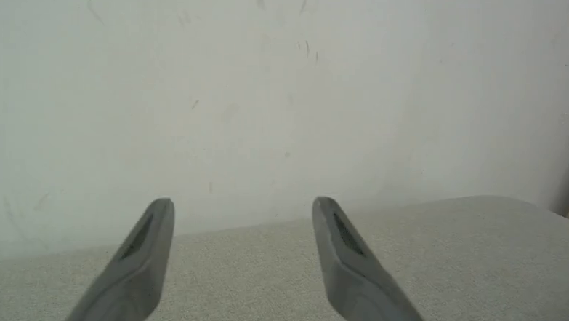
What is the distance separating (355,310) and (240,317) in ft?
0.731

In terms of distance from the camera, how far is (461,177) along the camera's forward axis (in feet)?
2.637

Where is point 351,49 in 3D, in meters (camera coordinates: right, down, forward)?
(0.100, -0.169, 0.550)

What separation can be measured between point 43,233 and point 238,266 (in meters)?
0.297

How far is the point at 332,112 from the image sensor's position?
1.906 feet

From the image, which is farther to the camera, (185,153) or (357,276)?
(185,153)

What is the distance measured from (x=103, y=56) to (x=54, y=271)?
0.241 meters

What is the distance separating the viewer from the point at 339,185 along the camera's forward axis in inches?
25.61

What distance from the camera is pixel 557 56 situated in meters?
0.781

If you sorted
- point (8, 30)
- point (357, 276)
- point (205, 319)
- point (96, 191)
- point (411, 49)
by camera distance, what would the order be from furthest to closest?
point (411, 49), point (96, 191), point (8, 30), point (205, 319), point (357, 276)

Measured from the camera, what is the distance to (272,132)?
54.5cm

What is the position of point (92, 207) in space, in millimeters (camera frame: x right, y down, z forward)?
(-258, 64, 462)

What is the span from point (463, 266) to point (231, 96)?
341mm

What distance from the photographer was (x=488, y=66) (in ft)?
2.316

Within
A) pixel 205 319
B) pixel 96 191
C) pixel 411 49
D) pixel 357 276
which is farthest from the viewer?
pixel 411 49

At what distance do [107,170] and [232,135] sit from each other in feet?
0.580

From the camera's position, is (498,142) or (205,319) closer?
(205,319)

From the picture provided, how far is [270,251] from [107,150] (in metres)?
0.252

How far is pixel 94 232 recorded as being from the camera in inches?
18.76

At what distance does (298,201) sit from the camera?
2.031 feet

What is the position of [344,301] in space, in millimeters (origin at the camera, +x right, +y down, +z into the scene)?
(13, 32, 82)

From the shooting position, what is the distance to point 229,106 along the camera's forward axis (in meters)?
0.496

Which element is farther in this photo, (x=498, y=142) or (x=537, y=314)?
(x=498, y=142)
